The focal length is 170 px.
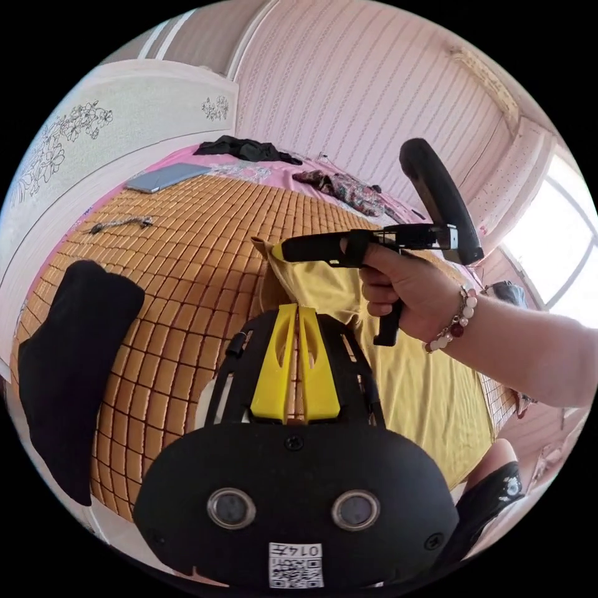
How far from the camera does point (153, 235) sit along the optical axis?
10.61 inches

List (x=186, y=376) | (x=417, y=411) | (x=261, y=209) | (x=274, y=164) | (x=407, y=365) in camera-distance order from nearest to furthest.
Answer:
1. (x=186, y=376)
2. (x=417, y=411)
3. (x=407, y=365)
4. (x=261, y=209)
5. (x=274, y=164)

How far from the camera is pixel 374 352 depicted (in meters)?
0.27

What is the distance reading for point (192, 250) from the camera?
279 mm

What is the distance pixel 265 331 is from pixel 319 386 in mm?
43

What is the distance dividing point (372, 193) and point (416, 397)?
37.95 inches

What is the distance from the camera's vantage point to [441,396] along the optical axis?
26.2 centimetres

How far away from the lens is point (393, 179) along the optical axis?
135.2 cm

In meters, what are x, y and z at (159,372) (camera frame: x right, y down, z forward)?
(-0.173, 0.082, 0.162)

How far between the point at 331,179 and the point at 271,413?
839mm

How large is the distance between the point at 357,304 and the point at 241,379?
0.923ft

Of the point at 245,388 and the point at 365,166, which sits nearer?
the point at 245,388

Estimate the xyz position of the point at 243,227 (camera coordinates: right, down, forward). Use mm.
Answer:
(-130, -173, 357)

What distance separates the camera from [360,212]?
0.69 meters

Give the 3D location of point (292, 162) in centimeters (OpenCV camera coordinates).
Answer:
(-5.8, -91.3, 90.1)

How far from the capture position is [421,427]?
0.21 m

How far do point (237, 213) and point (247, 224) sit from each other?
59 mm

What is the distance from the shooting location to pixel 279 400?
6.3 cm

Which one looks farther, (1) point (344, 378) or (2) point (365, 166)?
(2) point (365, 166)

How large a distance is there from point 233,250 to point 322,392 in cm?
31.3

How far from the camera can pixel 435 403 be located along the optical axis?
24.9 cm

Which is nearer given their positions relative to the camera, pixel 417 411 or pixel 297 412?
pixel 297 412

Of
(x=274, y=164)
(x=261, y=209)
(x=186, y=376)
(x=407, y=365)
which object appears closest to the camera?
(x=186, y=376)
